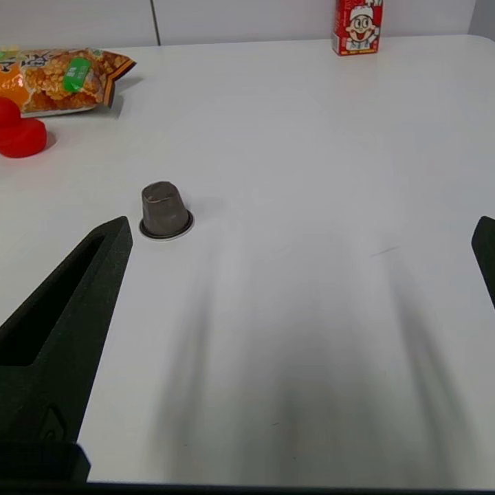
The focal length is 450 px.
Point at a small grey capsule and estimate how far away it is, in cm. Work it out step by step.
Location: (165, 212)
Opposite edges: (166, 181), (166, 238)
Size in pixels = 238 - 181 = 57 px
Real size ≈ 3.8 cm
Depth = focal length * real size / size in pixels = 450 * 3.8 / 57 = 30.0 cm
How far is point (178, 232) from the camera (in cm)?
29.5
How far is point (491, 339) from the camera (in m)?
0.23
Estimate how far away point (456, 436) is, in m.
0.19
